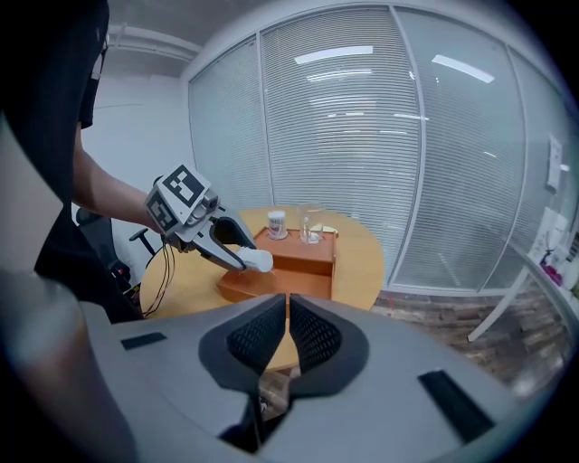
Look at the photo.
**I need to know which is nearer the camera, the point at x=406, y=308 or the point at x=177, y=294.**
the point at x=177, y=294

**I want the one farther from the camera, the point at x=393, y=203 or the orange box. It may not be in the frame, in which case answer n/a.**
the point at x=393, y=203

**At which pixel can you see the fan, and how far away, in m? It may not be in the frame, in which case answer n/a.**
n/a

**The point at x=208, y=222 is how far from the camera?**
approximately 0.213 metres

